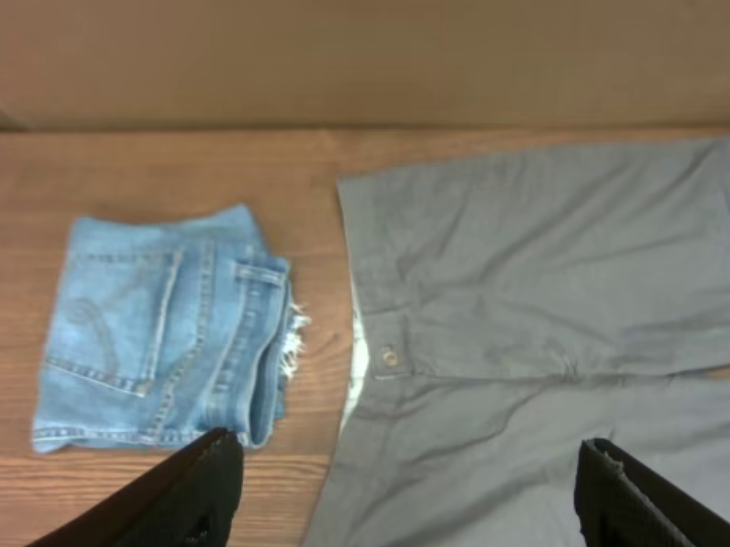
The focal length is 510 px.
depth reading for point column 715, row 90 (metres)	0.53
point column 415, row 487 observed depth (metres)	0.49
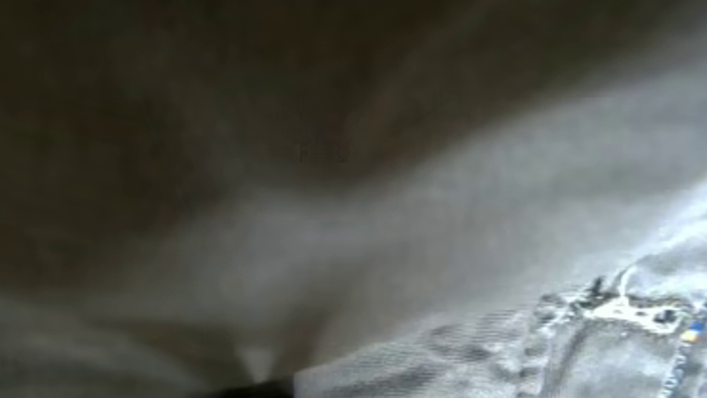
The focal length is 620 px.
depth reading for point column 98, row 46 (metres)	0.07
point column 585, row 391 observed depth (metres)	0.11
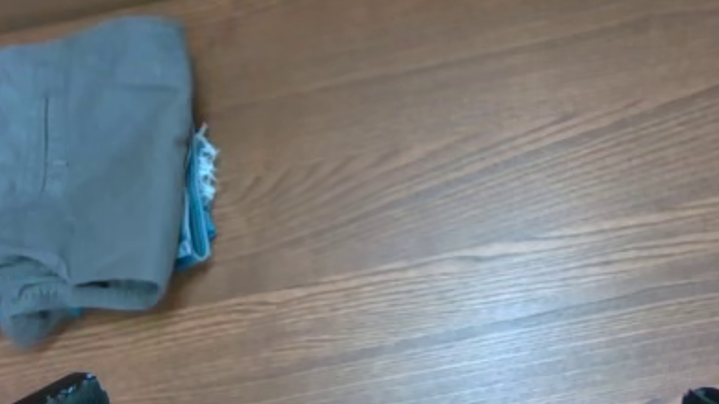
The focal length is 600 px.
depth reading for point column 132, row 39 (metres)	0.58
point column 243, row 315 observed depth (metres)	0.57
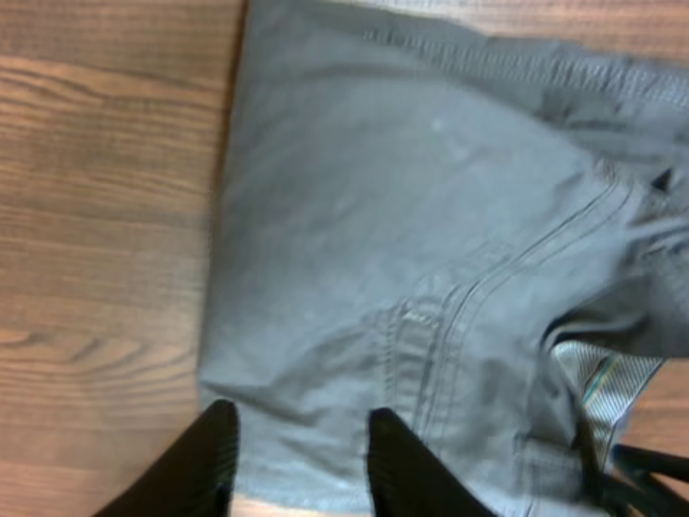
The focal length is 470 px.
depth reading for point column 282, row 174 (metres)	0.24
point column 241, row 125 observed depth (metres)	0.23
